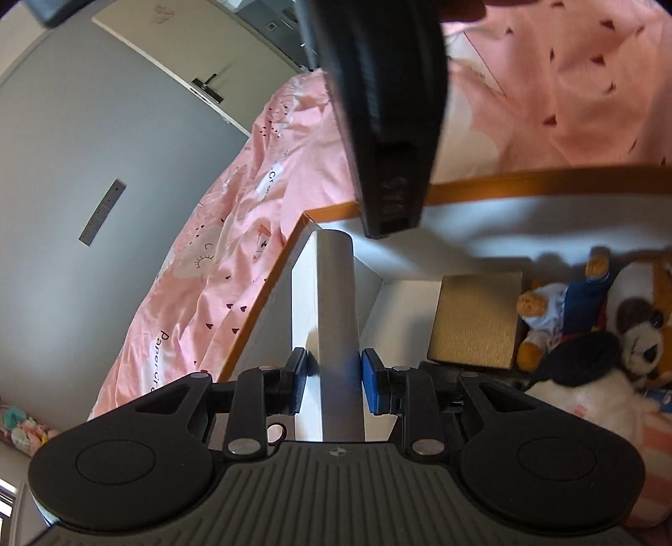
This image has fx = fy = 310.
The spot at pixel (199, 30) from the spot at pixel (162, 95), distance?
Options: 0.6 m | 0.3 m | 0.1 m
0.6 m
How far would I have to move to get from the spot at pixel (354, 435) to the spot at pixel (121, 270) in a straight line?
Options: 0.9 m | 2.0 m | 9.2 m | 4.2 m
2.0 m
the depth at the spot at pixel (199, 30)?
Options: 1.5 m | 2.3 m
1.5 m
which of the spot at pixel (143, 105) and the spot at pixel (354, 435) does the camera see from farther away
Options: the spot at pixel (143, 105) | the spot at pixel (354, 435)
the spot at pixel (143, 105)
